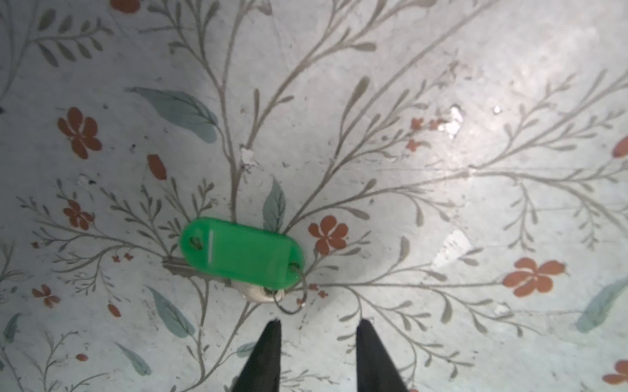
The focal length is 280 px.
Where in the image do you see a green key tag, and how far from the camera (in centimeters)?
[240,258], 11.1 centimeters

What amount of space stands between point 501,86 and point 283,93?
0.205ft

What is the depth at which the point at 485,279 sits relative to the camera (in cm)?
10.5

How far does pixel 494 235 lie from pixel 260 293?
9.2 centimetres

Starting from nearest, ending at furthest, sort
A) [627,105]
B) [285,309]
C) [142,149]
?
[627,105], [142,149], [285,309]

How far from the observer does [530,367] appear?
0.122 m

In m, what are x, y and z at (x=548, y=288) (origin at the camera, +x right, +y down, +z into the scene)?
(0.085, 0.031, 0.103)

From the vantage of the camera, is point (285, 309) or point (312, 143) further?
point (285, 309)

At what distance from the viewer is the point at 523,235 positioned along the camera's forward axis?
0.095 m

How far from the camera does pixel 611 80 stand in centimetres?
7.2

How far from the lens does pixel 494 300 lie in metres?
0.109

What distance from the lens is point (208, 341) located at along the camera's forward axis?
142 mm

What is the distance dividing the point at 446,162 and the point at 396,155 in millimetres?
16

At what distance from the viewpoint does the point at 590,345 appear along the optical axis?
0.112 metres

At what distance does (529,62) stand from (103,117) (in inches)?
5.25

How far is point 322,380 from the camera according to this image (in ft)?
0.472

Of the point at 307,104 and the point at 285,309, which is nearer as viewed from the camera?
the point at 307,104

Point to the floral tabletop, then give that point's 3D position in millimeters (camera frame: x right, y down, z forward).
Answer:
[480,55], at (45, -36, 74)

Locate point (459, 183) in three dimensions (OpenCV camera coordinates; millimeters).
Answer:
(47, -4, 90)
